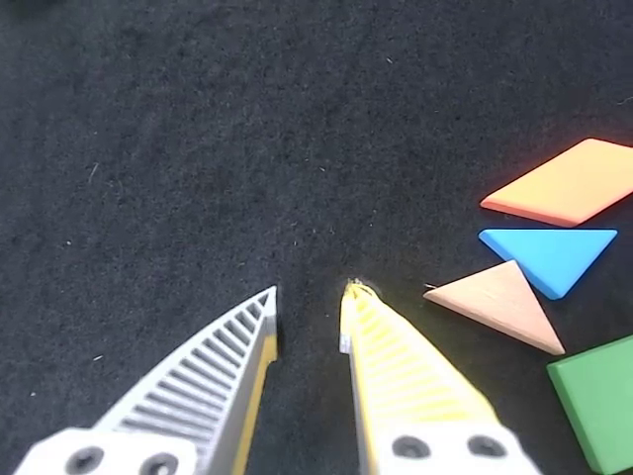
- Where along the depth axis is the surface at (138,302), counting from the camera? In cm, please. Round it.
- 16 cm
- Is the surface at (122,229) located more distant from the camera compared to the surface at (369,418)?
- yes
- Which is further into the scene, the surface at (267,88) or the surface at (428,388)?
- the surface at (267,88)
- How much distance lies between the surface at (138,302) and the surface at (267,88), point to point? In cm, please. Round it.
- 10 cm
